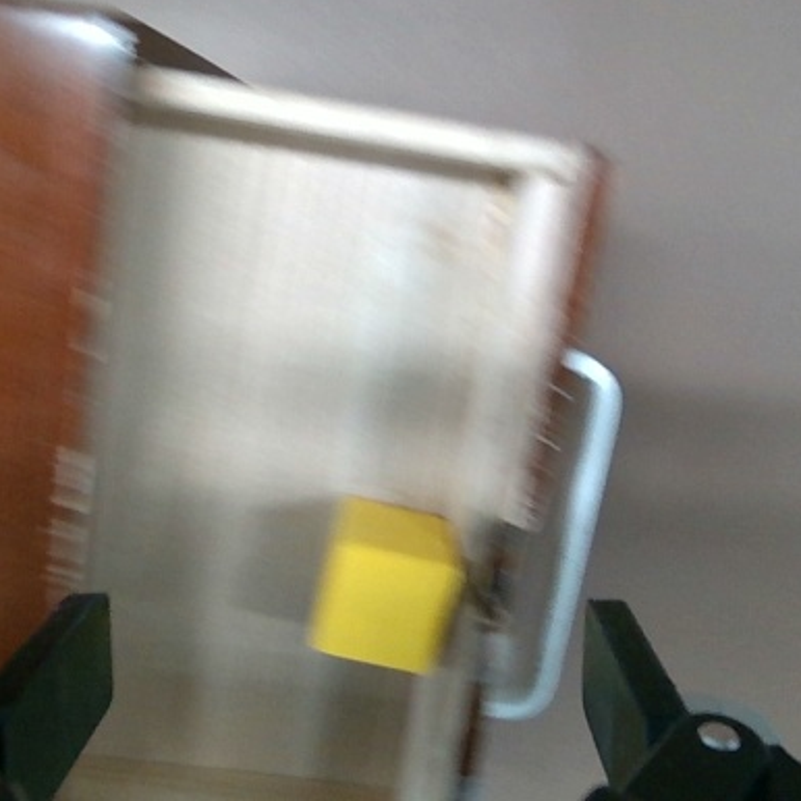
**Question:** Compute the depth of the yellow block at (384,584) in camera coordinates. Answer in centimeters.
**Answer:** The camera is 31.2 cm from the yellow block at (384,584).

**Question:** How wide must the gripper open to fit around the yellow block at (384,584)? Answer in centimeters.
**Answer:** roughly 5.5 cm

